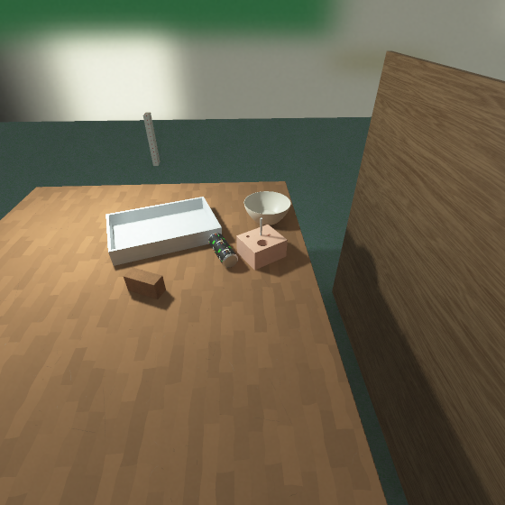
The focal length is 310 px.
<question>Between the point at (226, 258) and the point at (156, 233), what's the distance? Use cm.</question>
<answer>approximately 33 cm</answer>
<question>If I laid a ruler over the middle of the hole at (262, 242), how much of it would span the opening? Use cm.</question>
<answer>approximately 4 cm</answer>
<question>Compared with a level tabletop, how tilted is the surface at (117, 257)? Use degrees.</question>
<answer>approximately 90 degrees</answer>
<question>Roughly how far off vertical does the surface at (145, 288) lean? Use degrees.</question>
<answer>approximately 1 degree</answer>
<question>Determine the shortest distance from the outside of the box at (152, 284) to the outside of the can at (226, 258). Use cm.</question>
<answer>approximately 18 cm</answer>
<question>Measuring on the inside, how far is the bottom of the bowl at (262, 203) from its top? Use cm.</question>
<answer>approximately 7 cm</answer>
